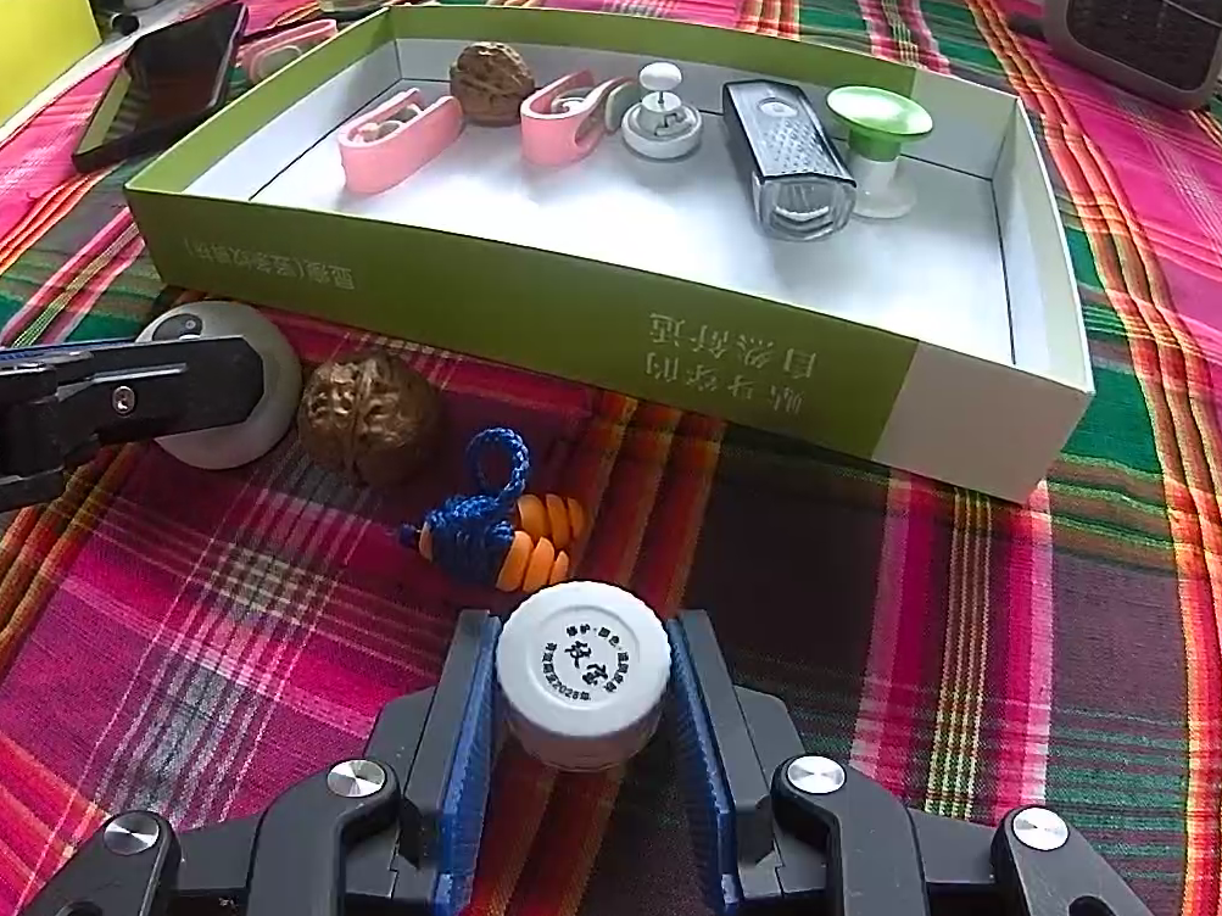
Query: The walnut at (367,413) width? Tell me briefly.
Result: 2.9 cm wide.
